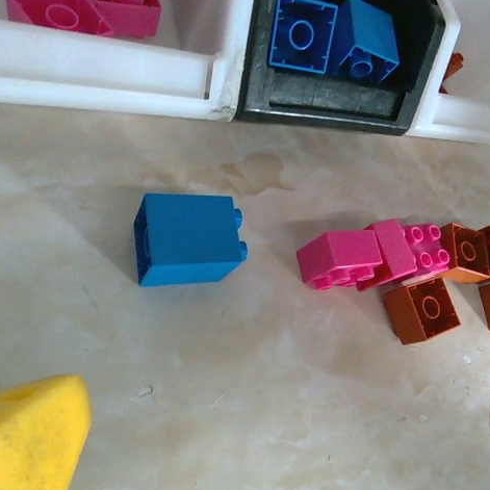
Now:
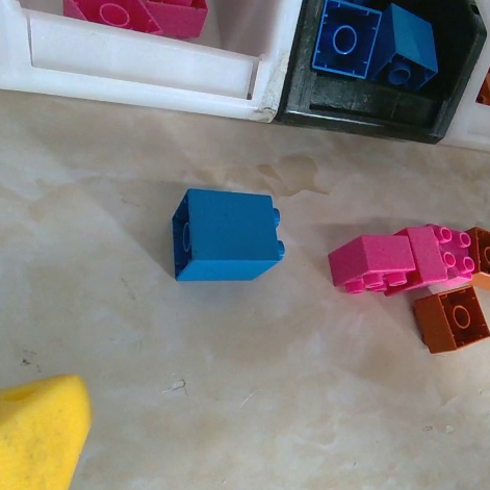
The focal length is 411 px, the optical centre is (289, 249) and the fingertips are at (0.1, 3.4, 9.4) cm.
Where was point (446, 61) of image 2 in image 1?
[407, 53]
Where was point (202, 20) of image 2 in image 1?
[156, 19]
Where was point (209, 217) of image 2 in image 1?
[168, 222]
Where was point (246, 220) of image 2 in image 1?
[206, 222]
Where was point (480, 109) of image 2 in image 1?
[444, 99]
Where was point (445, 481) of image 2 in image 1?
[420, 469]
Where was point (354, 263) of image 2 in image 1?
[320, 260]
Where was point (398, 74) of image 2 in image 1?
[360, 67]
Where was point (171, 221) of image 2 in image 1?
[132, 226]
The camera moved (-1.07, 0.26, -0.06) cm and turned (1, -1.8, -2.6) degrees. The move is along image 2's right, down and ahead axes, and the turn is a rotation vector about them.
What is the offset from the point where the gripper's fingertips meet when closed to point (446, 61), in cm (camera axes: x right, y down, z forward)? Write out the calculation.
In image 1: (407, 53)
Lens distortion: small
Corrected for the turn = (407, 53) rotated by (-1, 1.8, 2.6) degrees = (429, 66)
Shift in x = 429 - 446 = -17 px
Pixels from centre = 429 - 289 = 140 px
Depth = (focal length · move right - pixels from centre · move ahead) / shift = (411 · (-1.07) - 140 · (-0.06)) / (-17) = (-439.77 - (-8.4)) / (-17) = -431.37 / (-17) = 25.4 cm
Right of the camera ≈ 9.8 cm
Down from the camera ≈ -11.8 cm
From the fingertips = (right, down, depth) - fingertips = (9.8, -11.8, 25.4) - (0.1, 3.4, 9.4) = (9.7, -15.2, 16.0) cm
If I closed now, would that point be between the fingertips? no
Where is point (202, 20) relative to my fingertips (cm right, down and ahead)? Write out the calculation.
In image 1: (156, 19)
Lens distortion: small
Corrected for the turn = (156, 19) rotated by (-1, 1.8, 2.6) degrees = (181, 25)
Shift in x = 181 - 202 = -21 px
Pixels from centre = 181 - 289 = -108 px
Depth = (focal length · move right - pixels from centre · move ahead) / shift = (411 · (-1.07) - (-108) · (-0.06)) / (-21) = (-439.77 - 6.48) / (-21) = -446.25 / (-21) = 21.2 cm
Right of the camera ≈ -4.6 cm
Down from the camera ≈ -12.0 cm
From the fingertips = (right, down, depth) - fingertips = (-4.6, -12.0, 21.2) - (0.1, 3.4, 9.4) = (-4.7, -15.4, 11.8) cm
If I closed now, would that point be between the fingertips? no
